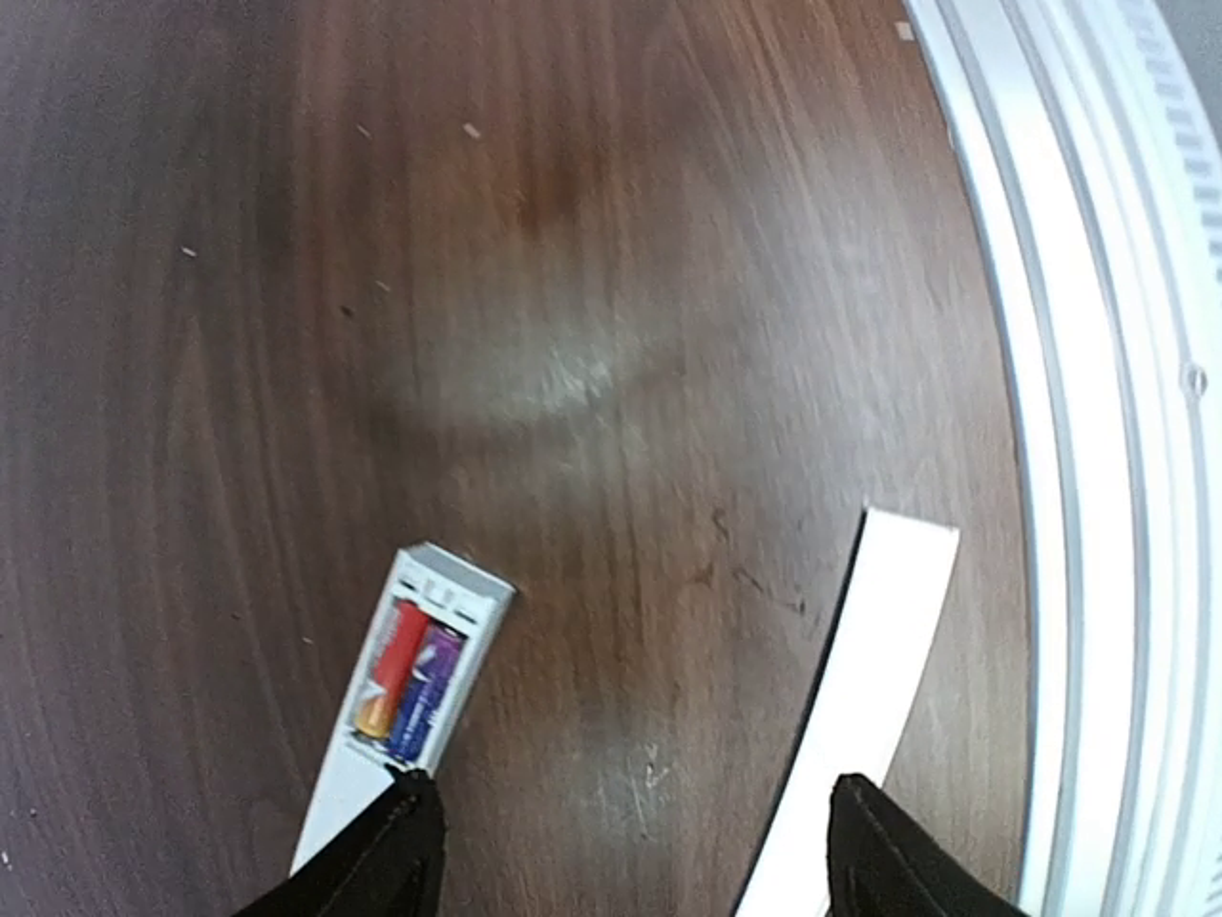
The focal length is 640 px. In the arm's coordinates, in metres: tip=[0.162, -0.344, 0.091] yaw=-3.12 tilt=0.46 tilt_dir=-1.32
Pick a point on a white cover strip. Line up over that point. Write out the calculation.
White cover strip: pixel (905, 554)
Spot straight below the gripper: (666, 668)
Error right in the picture ≈ 0.069 m
Error up in the picture ≈ 0.033 m
Picture right, in the arm's axes = (cos(yaw), sin(yaw)) = (cos(-3.12), sin(-3.12)) = (-1.000, -0.022)
Picture up, in the arm's axes = (-sin(yaw), cos(yaw)) = (0.022, -1.000)
Move = error right · picture right + error up · picture up = 0.069 · (-1.000, -0.022) + 0.033 · (0.022, -1.000) = (-0.068, -0.035) m
Target = tip + move = (0.162, -0.344) + (-0.068, -0.035) = (0.094, -0.379) m
Length of the move = √((-0.068)² + (-0.035)²) = 0.076 m
Already lined up (within 0.02 m)? 0.076 ≥ 0.02, so no
